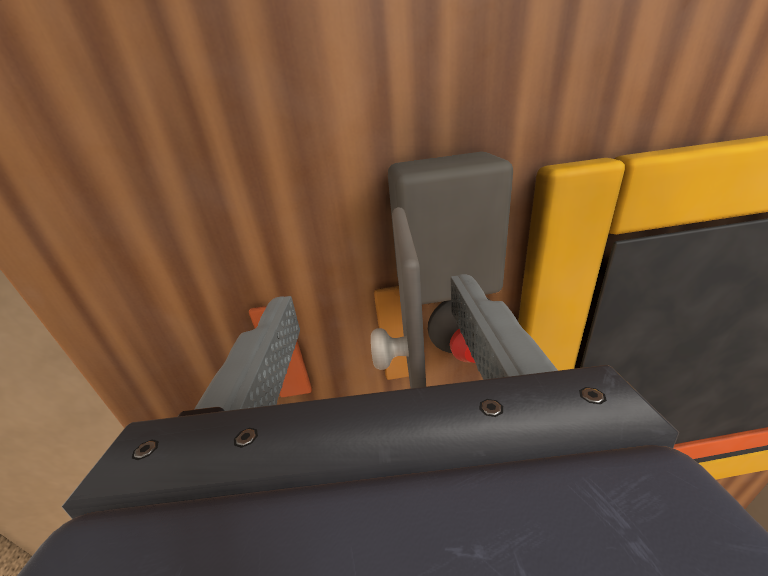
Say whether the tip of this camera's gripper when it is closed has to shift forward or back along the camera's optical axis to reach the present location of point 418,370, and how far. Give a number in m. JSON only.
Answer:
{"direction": "back", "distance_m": 0.034}

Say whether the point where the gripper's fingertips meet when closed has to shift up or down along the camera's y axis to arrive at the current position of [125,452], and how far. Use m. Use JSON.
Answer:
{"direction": "down", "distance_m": 0.026}

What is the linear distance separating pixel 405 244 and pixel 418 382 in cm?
5.5

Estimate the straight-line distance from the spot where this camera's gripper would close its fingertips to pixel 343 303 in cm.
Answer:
11.5

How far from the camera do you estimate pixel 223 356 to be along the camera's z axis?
287 millimetres

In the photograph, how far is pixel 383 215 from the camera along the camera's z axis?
24.2 centimetres

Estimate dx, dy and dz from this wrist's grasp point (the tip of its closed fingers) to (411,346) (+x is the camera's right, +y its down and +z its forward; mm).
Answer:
(15, 14, -40)

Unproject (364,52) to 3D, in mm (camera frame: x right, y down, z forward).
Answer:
(-11, -135, 192)

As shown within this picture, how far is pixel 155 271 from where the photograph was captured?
243 millimetres

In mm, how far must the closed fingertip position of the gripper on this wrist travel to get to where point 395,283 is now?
110

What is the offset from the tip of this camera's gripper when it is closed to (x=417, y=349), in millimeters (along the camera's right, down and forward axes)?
(18, 15, -40)

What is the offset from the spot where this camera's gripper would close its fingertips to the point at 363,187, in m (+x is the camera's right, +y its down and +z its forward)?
(-0.009, -0.077, 0.067)

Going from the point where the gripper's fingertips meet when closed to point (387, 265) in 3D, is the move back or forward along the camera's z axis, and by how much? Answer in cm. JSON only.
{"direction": "forward", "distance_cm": 9.9}

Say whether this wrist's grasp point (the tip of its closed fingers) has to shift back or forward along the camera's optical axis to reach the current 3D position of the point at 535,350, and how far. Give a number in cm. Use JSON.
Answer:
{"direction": "back", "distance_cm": 6.1}

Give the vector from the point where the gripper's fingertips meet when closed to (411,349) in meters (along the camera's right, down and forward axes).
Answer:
(0.015, 0.015, -0.039)

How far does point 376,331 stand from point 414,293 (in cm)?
2.6

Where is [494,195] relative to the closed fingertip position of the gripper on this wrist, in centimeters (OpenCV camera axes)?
(7.0, -6.2, 3.4)

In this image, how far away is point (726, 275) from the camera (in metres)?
0.280

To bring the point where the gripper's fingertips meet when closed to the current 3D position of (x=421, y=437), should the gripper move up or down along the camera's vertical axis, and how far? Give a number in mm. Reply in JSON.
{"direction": "down", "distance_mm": 21}
